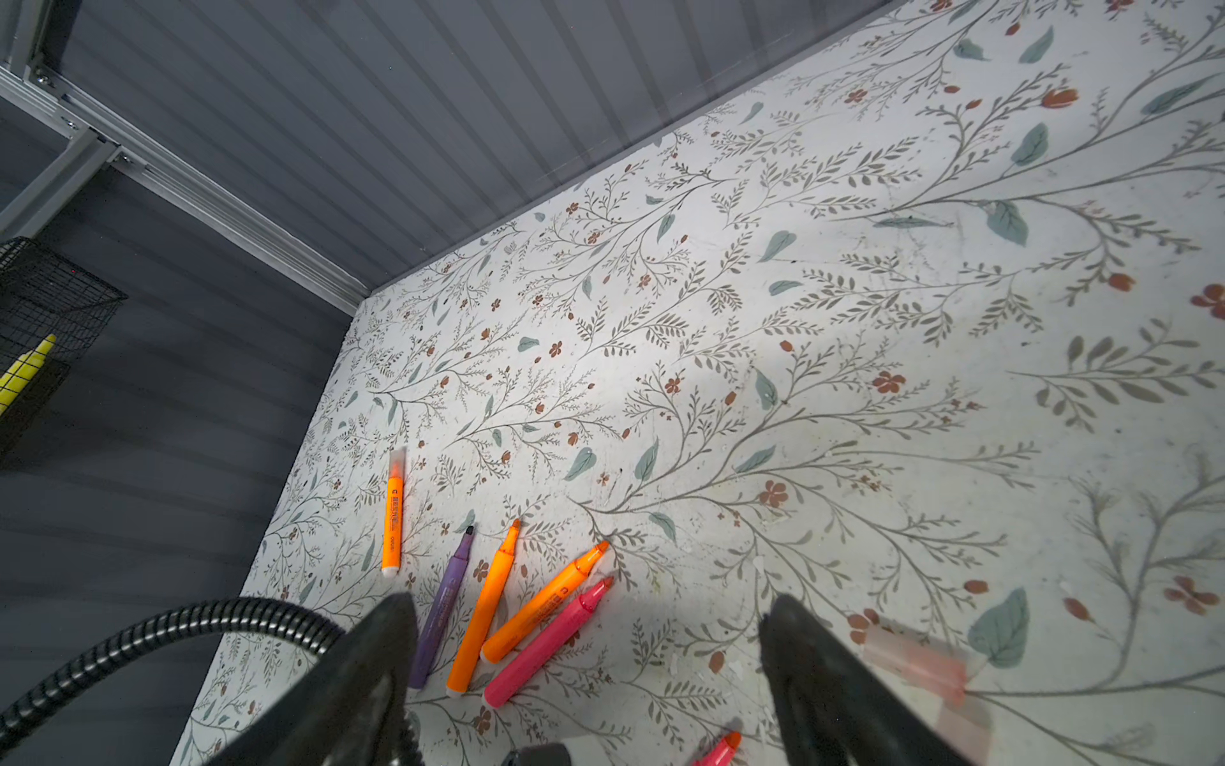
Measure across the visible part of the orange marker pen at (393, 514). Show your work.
Actual span ≈ 13.1 cm
Opposite edges: (390, 576), (398, 448)
Span in the image = sqrt((398 - 390)^2 + (576 - 448)^2) = 128 px
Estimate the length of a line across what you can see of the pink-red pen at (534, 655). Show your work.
Actual span ≈ 11.9 cm
Opposite edges: (486, 703), (612, 578)
Span in the image = sqrt((612 - 486)^2 + (703 - 578)^2) = 177 px
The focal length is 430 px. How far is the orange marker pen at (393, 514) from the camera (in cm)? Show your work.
Distance from the camera = focal length * actual span / span in the image = 430 * 13.1 / 128 = 44.0 cm
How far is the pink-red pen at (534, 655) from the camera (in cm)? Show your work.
Distance from the camera = focal length * actual span / span in the image = 430 * 11.9 / 177 = 28.9 cm
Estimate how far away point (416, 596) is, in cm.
39.2
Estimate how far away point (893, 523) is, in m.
0.221
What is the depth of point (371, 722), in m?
0.079
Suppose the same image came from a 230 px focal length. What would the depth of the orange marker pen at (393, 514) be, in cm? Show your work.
Distance from the camera = focal length * actual span / span in the image = 230 * 13.1 / 128 = 23.5 cm
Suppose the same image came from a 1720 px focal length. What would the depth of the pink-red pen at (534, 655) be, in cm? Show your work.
Distance from the camera = focal length * actual span / span in the image = 1720 * 11.9 / 177 = 115.6 cm
